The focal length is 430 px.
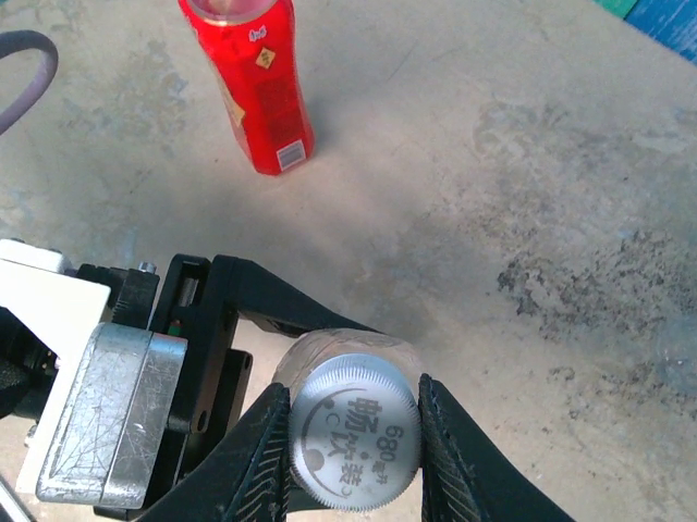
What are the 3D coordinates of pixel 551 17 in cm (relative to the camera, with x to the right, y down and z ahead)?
(21.9, -26.0, 45.5)

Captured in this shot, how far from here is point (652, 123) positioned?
416 millimetres

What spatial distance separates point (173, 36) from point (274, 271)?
11.21 inches

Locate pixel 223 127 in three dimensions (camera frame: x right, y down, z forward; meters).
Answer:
(-0.121, -0.127, 0.413)

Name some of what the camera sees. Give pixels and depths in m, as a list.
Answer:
- all-red bottle (249, 82): 0.274 m
- white cap (354, 432): 0.089 m

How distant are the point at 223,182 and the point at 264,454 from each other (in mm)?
358

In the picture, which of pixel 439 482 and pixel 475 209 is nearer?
pixel 439 482

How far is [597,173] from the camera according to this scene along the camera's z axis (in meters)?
0.399

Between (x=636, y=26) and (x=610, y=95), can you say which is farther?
(x=636, y=26)

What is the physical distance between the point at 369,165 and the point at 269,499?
35.0 cm

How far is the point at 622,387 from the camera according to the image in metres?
0.341

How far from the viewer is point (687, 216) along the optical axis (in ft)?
1.266

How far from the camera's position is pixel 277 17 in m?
0.243

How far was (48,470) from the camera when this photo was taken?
97 mm

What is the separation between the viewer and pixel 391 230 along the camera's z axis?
0.382m

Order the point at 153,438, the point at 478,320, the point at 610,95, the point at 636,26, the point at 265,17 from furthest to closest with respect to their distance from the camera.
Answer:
the point at 636,26
the point at 610,95
the point at 478,320
the point at 265,17
the point at 153,438

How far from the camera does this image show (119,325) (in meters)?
0.112

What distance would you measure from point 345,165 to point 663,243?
29.5cm
